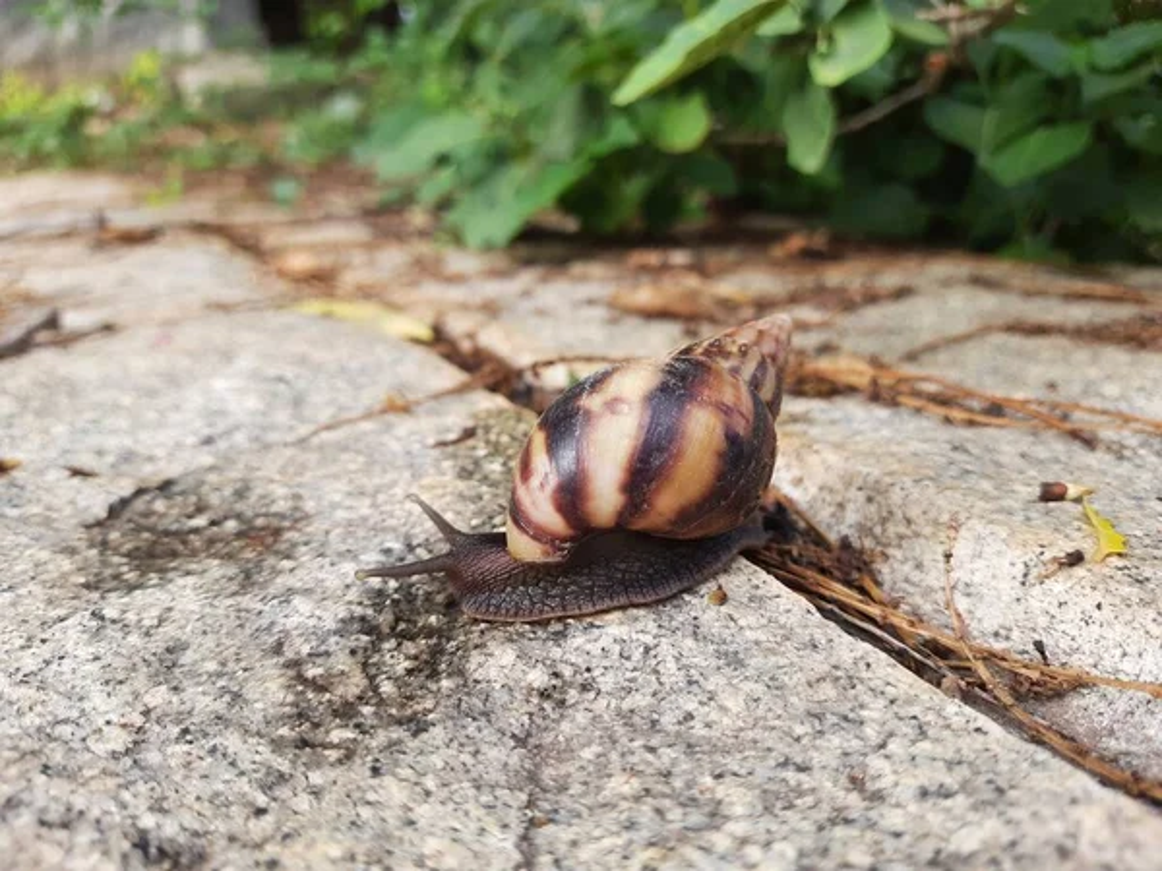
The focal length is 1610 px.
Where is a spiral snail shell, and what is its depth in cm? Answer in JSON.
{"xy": [628, 482], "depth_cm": 32.7}
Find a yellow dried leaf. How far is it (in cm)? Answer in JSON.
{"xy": [368, 316], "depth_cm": 49.4}
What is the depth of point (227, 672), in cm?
30.1
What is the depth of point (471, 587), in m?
0.32
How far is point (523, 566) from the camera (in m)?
0.33
